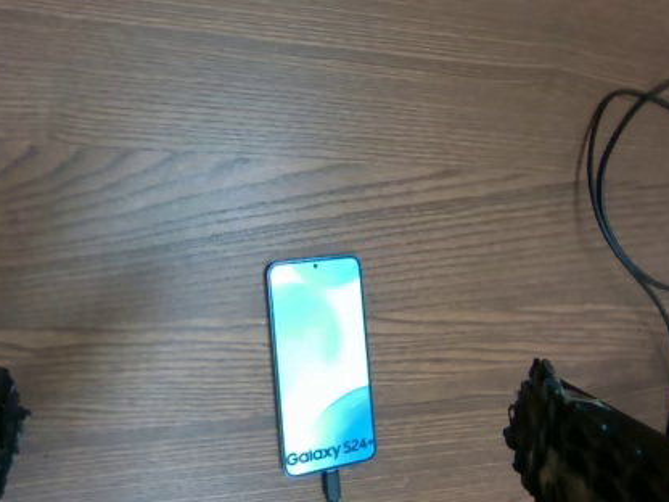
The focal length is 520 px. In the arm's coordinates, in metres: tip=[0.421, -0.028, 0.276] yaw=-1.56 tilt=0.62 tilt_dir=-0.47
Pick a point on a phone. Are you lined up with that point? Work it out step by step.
Phone: at (316, 290)
Where the gripper would land if lowered straight down: (143, 293)
Offset right in the picture ≈ 0.126 m
Offset up in the picture ≈ 0.002 m
Picture right, in the arm's axes = (cos(yaw), sin(yaw)) = (cos(-1.56), sin(-1.56)) = (0.011, -1.000)
Picture up, in the arm's axes = (-sin(yaw), cos(yaw)) = (1.000, 0.011)
Move = offset right * picture right + offset up * picture up = 0.126 * (0.011, -1.000) + 0.002 * (1.000, 0.011) = (0.003, -0.126) m
New position = tip + move = (0.421, -0.028) + (0.003, -0.126) = (0.424, -0.154) m
Length of the move = sqrt(0.003^2 + (-0.126)^2) = 0.126 m
Lined up (within 0.02 m)? 0.126 >= 0.02, so no
